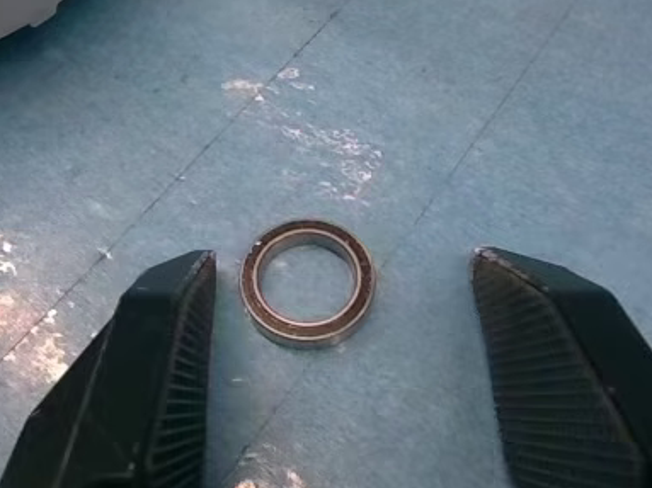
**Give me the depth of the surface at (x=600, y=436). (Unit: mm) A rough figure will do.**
72

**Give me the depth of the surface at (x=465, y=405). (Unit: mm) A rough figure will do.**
101

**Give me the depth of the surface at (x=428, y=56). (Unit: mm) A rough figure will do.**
133

